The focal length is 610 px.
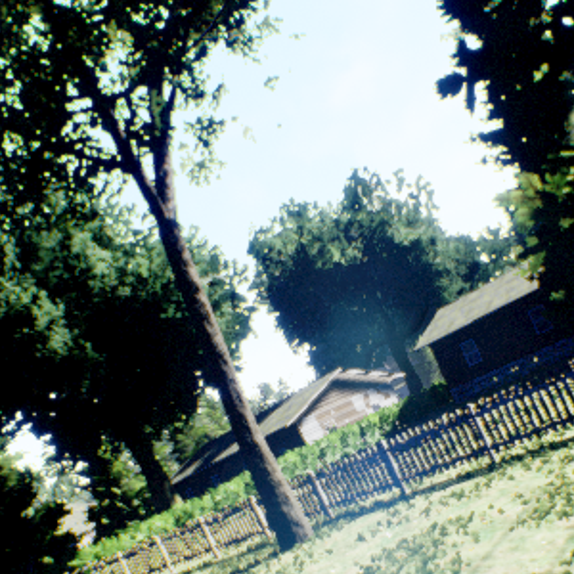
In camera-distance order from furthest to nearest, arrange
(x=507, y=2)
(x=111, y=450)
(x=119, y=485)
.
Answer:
(x=119, y=485) → (x=111, y=450) → (x=507, y=2)

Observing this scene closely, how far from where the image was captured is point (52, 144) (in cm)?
1546

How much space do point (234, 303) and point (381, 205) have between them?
18.0 m

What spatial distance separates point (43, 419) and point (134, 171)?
3121cm

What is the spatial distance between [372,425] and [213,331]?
2572cm

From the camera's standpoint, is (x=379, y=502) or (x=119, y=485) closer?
(x=379, y=502)

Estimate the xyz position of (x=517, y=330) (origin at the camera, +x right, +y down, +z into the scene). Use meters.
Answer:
(14.31, 2.65, 36.85)

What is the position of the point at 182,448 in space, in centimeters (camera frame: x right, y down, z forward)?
(-1138, 1788, 6693)

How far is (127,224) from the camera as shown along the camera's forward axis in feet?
153

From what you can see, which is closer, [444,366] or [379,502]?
[379,502]

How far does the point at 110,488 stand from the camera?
5860 centimetres

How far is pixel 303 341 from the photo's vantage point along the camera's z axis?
69.3m

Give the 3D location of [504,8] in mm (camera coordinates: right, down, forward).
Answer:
(1279, -1573, 3824)

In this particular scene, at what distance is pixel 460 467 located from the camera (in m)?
13.9

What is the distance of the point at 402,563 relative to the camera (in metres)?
7.88

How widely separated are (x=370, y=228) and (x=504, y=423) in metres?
45.5

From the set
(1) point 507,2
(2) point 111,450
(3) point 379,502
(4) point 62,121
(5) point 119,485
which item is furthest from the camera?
(5) point 119,485

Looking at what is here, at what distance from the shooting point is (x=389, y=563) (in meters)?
8.18

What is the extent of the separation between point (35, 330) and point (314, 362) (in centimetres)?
3408

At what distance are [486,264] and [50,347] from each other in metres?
39.3

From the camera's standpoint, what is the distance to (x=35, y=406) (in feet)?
140

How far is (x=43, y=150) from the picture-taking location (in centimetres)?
1526

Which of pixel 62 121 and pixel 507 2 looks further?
pixel 62 121
